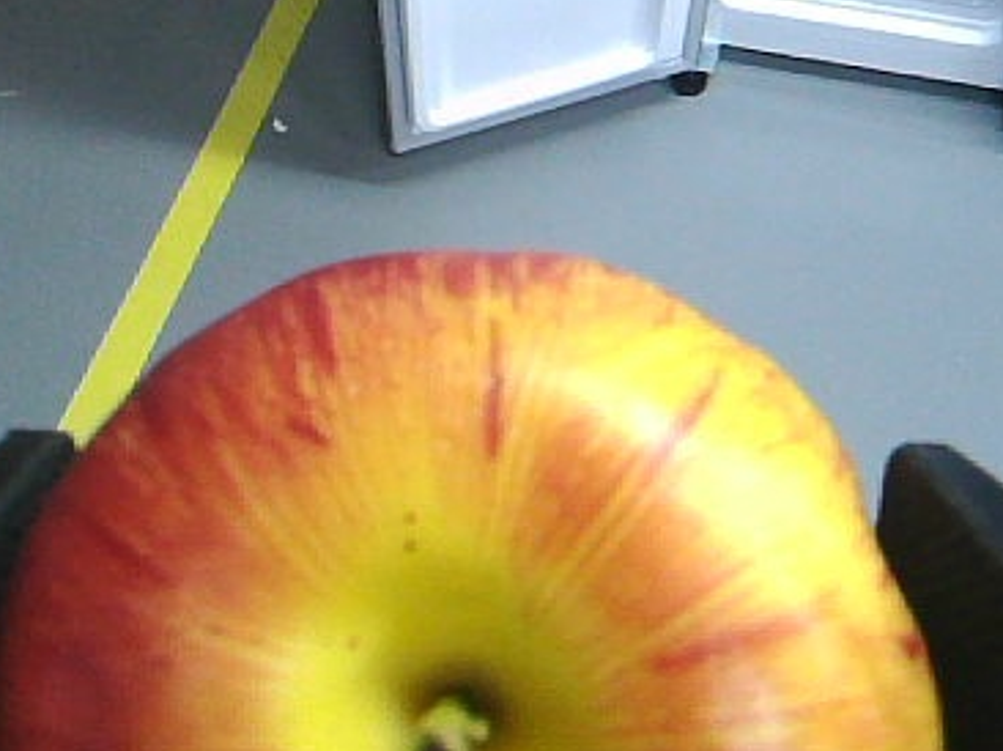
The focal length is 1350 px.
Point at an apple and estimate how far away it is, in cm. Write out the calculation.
Location: (464, 582)
Edge pixels: (15, 575), (889, 575)
Size in the image = 889 - 15 = 874 px
Actual size ≈ 6.2 cm
Depth = focal length * actual size / size in the image = 1350 * 6.2 / 874 = 9.6 cm
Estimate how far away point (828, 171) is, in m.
1.548
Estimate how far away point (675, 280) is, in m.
1.465
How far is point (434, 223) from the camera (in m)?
1.515
